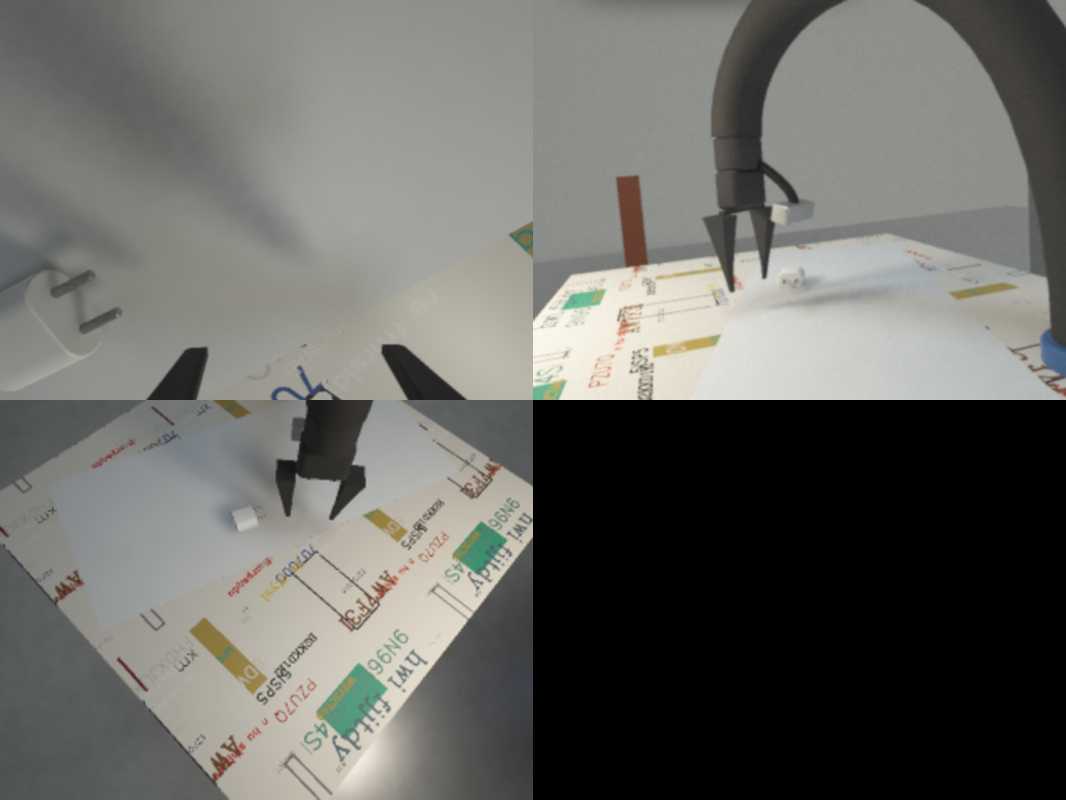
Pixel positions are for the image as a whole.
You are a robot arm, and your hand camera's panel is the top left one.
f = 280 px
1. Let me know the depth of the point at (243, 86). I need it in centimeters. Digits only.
11.2
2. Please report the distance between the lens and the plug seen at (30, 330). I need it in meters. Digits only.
0.103
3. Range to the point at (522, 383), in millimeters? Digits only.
140
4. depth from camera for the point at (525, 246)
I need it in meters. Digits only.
0.126
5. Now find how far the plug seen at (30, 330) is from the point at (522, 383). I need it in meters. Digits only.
0.227
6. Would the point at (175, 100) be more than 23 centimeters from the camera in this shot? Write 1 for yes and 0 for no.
0
